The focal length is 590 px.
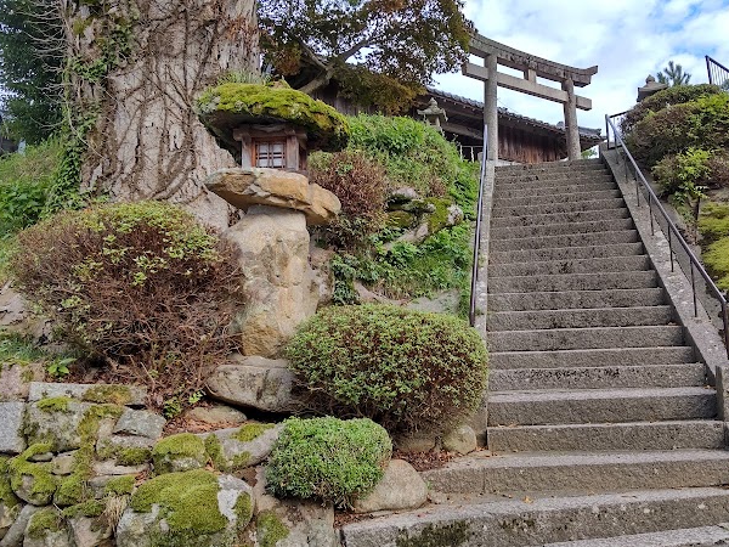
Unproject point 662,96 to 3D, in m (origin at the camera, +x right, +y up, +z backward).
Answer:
(5.38, 3.19, -10.21)

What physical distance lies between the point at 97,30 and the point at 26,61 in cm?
548

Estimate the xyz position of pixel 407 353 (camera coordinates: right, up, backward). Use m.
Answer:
(0.30, -0.54, -3.98)

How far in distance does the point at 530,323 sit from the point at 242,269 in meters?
3.14

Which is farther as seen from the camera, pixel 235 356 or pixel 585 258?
pixel 585 258

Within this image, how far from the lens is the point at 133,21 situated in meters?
7.56

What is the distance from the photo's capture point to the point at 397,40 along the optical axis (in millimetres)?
12179

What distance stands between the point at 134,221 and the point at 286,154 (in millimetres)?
1553

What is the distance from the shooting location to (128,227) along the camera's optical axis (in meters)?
4.34

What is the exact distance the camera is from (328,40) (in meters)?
12.2

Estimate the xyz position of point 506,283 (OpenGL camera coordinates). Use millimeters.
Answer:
(1723, -126, -7031)

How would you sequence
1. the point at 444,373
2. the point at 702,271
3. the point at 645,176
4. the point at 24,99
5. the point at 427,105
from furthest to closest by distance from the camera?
the point at 427,105, the point at 24,99, the point at 645,176, the point at 702,271, the point at 444,373

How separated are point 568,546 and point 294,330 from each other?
2609 millimetres

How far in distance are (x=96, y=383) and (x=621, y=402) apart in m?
3.91

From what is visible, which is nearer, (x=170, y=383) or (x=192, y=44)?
(x=170, y=383)

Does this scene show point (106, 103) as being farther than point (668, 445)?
Yes

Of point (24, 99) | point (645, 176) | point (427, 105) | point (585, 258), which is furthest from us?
point (427, 105)

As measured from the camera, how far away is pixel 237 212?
291 inches

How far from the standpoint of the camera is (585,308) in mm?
6402

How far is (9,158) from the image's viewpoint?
531 inches

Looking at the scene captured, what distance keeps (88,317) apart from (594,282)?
5246mm

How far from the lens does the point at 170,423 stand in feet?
13.3

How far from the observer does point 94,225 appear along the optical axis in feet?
14.3
